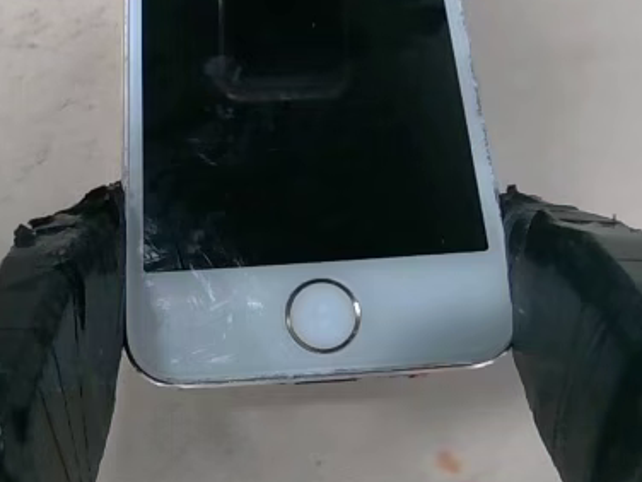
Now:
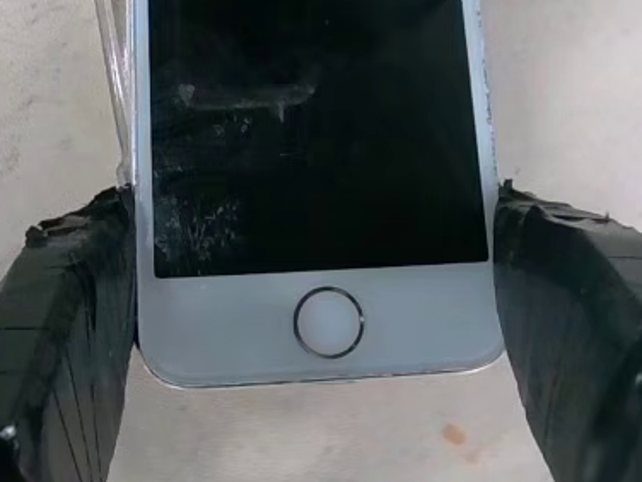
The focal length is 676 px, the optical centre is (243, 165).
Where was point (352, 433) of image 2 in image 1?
[344, 448]
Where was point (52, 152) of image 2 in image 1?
[79, 151]
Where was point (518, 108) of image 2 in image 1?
[527, 142]
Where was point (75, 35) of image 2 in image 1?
[112, 48]
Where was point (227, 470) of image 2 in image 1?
[215, 473]
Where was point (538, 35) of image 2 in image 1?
[549, 75]
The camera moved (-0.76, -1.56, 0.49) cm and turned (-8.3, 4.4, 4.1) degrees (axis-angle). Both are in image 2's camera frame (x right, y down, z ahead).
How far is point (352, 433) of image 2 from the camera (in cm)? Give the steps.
Same point in image 1: (344, 448)
Lens distortion: small
With the camera's turn undone = (344, 448) rotated by (8.3, -4.4, -4.1) degrees = (303, 331)
Disparity in y = 331 - 433 = -102 px
Pixels from centre = 331 - 165 = 166 px
Depth = (focal length × move down - pixels from centre × move ahead) / disparity = (676 × (-1.56) - 166 × 0.49) / (-102) = (-1054.56 - 81.34) / (-102) = -1135.9 / (-102) = 11.1 cm
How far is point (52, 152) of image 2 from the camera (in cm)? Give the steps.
Same point in image 1: (79, 151)
Lens distortion: small
With the camera's turn undone = (79, 151) rotated by (8.3, -4.4, -4.1) degrees = (16, 65)
Disparity in y = 65 - 152 = -87 px
Pixels from centre = 65 - 165 = -100 px
Depth = (focal length × move down - pixels from centre × move ahead) / disparity = (676 × (-1.56) - (-100) × 0.49) / (-87) = (-1054.56 - (-49)) / (-87) = -1005.56 / (-87) = 11.6 cm
